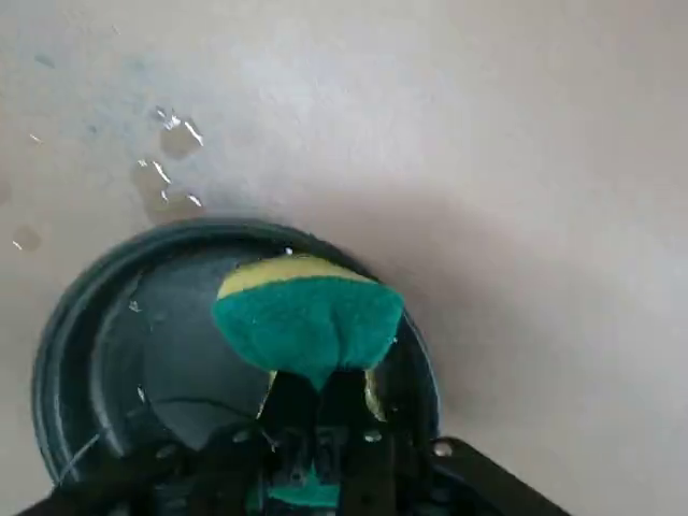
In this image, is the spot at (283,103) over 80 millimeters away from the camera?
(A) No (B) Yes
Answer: B
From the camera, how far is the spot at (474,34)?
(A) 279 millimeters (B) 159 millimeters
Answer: B
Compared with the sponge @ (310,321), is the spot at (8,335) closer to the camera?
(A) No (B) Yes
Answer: A
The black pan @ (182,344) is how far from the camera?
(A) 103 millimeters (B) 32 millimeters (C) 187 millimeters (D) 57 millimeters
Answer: C
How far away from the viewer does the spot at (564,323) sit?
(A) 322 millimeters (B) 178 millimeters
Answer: B
